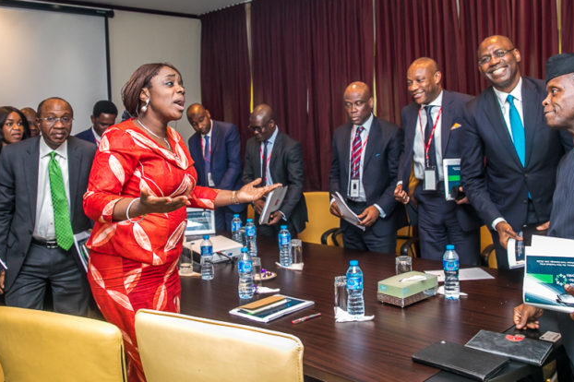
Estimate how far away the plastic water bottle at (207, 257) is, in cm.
314.1
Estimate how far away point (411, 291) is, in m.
2.432
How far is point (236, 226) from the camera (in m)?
4.012
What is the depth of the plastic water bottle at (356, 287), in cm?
230.5
